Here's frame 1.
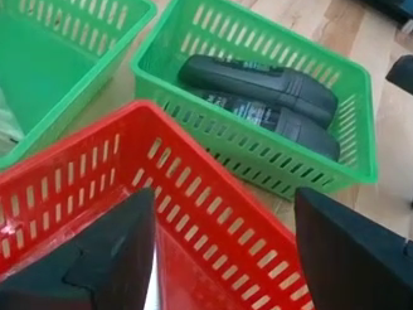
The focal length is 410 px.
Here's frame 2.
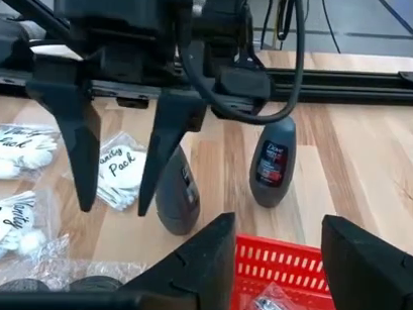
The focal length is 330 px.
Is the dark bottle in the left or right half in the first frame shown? Right.
